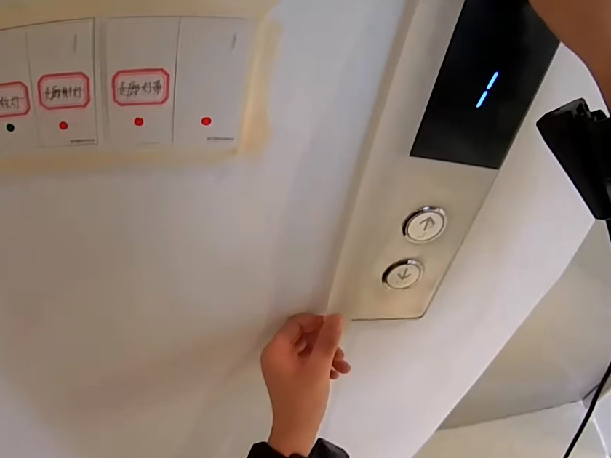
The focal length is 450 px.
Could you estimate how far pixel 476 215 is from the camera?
339 mm

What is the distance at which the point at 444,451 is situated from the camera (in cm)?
148.8

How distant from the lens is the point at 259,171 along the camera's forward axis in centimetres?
29.0

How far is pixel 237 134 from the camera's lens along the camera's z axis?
0.26 meters

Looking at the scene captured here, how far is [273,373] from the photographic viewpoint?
1.187 ft

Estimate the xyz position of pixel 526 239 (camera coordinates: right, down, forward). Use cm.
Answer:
(20.0, 0.6, 37.0)

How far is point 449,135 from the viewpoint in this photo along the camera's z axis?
0.28 metres

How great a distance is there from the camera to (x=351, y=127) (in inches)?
11.14

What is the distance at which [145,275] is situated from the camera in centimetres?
33.6

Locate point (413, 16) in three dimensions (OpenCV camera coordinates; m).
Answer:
(0.056, -0.121, 0.225)

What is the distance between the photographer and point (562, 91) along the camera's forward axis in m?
0.24

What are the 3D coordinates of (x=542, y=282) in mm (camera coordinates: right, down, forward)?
(247, 52, 418)

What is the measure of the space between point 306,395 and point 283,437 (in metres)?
0.04
